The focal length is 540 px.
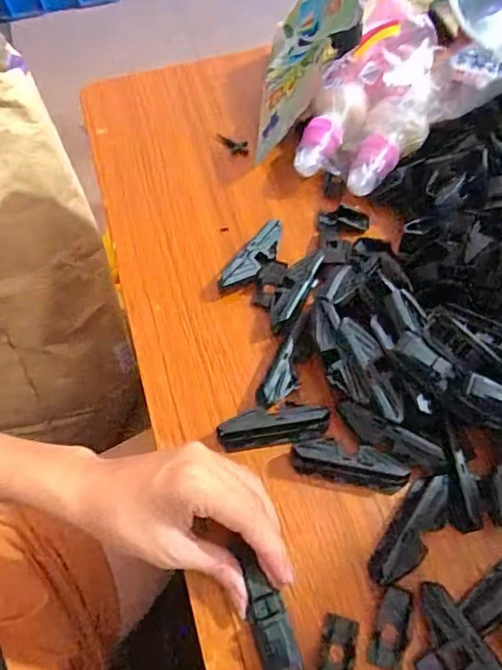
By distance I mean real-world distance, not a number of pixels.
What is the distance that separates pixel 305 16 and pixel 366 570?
0.436 m

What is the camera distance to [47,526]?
490 mm

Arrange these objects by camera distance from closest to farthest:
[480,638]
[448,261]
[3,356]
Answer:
[480,638], [448,261], [3,356]

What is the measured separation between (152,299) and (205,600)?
20.7 cm

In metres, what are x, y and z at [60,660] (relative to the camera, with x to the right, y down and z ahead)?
(-0.139, 0.237, 0.399)

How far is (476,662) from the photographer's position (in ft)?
0.923

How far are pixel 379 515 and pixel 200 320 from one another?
18.0 centimetres

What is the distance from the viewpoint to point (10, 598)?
15.79 inches

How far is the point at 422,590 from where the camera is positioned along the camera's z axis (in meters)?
0.304

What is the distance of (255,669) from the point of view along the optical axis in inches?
11.58

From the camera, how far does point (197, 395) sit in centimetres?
36.8

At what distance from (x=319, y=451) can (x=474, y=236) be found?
18.9cm

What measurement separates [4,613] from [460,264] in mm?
410

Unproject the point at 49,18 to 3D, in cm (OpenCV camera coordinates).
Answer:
(-65.2, -102.2, 170.3)

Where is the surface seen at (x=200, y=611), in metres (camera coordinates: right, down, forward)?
(-0.028, 0.154, 0.305)

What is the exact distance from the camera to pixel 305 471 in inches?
13.44

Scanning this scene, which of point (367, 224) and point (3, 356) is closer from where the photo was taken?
point (367, 224)

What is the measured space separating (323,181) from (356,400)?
0.206m

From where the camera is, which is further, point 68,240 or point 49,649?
point 68,240

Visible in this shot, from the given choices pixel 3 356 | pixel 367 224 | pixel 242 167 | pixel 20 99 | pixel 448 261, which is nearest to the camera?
pixel 448 261

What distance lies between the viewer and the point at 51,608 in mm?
412

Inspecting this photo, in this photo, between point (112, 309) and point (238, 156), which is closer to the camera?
point (238, 156)

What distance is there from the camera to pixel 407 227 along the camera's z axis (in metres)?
0.402
